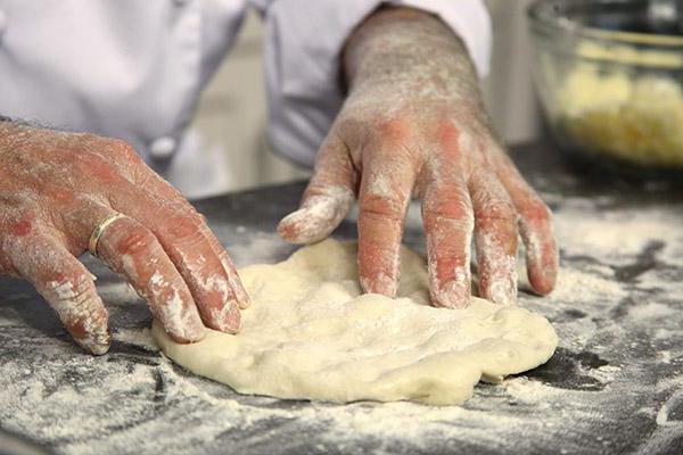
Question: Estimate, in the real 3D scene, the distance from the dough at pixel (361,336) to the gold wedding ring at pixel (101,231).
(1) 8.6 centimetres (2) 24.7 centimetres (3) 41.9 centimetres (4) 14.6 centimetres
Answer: (4)

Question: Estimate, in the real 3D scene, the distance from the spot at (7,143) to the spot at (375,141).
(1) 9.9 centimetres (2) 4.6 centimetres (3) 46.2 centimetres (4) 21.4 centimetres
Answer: (4)

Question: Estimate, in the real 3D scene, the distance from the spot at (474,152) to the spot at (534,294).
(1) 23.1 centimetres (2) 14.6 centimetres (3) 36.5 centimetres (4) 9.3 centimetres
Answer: (4)

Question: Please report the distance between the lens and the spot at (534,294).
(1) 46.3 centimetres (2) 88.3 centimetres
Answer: (2)

